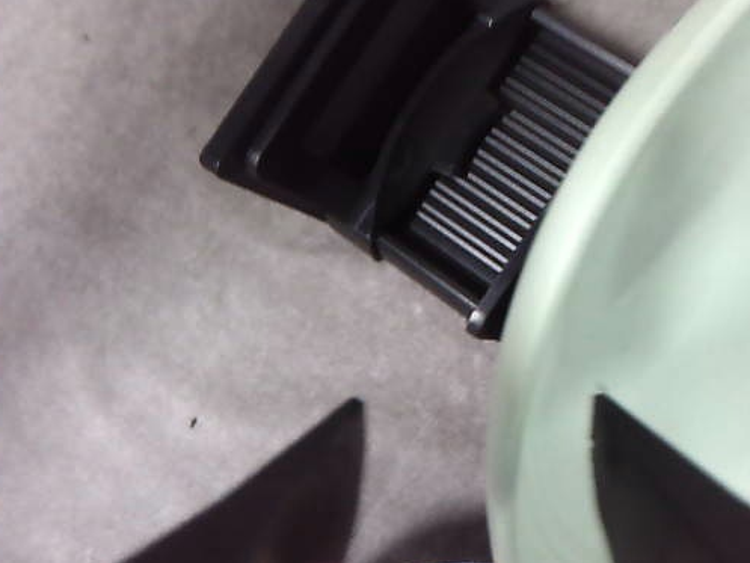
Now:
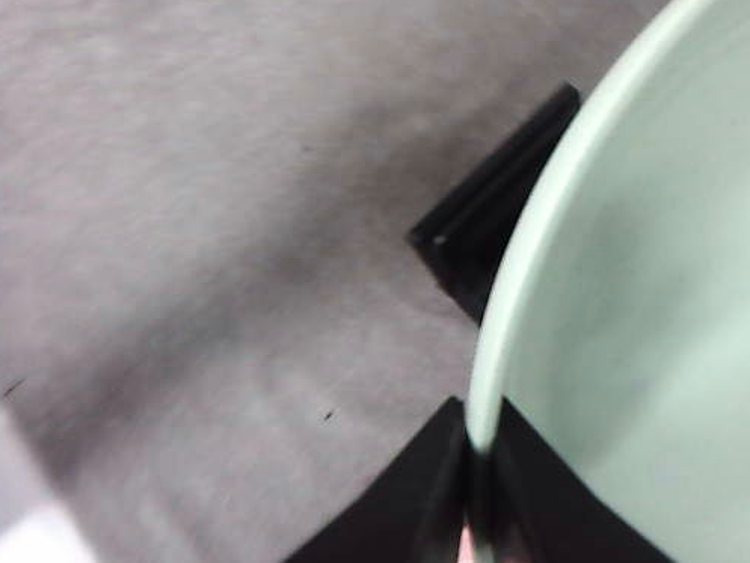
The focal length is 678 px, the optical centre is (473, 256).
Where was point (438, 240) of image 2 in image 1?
[253, 158]
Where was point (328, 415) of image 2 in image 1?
[193, 422]
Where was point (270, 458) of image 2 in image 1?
[129, 492]
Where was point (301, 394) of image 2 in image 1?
[151, 399]
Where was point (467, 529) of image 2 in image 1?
on the gripper
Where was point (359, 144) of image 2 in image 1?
[156, 14]
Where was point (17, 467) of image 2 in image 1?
out of view
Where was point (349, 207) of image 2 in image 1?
[161, 115]
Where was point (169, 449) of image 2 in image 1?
[0, 499]
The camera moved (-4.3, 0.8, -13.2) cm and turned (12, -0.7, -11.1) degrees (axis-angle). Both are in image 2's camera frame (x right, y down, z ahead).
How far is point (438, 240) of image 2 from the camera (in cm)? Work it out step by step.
Same point in image 1: (253, 158)
Lens distortion: small
With the camera's turn undone = (253, 158) rotated by (-12, 0.7, 11.1) degrees = (274, 261)
Shift in x = 274 - 438 = -164 px
Pixels from centre = 274 - 473 = -199 px
Depth = (focal length * move right - pixels from centre * move ahead) / shift = (678 * (-4.3) - (-199) * (-13.2)) / (-164) = (-2915.4 - 2626.8) / (-164) = -5542.2 / (-164) = 33.8 cm
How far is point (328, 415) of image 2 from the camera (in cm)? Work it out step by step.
Same point in image 1: (193, 422)
Lens distortion: small
With the camera's turn undone = (193, 422) rotated by (-12, 0.7, 11.1) degrees = (141, 518)
Shift in x = 141 - 328 = -187 px
Pixels from centre = 141 - 473 = -332 px
Depth = (focal length * move right - pixels from centre * move ahead) / shift = (678 * (-4.3) - (-332) * (-13.2)) / (-187) = (-2915.4 - 4382.4) / (-187) = -7297.8 / (-187) = 39.0 cm
